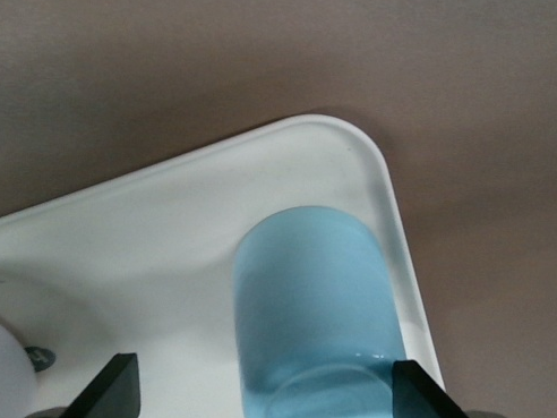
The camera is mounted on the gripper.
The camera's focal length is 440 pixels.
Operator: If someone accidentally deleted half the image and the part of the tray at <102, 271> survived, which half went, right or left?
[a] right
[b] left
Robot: a
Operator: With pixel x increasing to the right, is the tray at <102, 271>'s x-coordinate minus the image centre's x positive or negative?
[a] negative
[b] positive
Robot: a
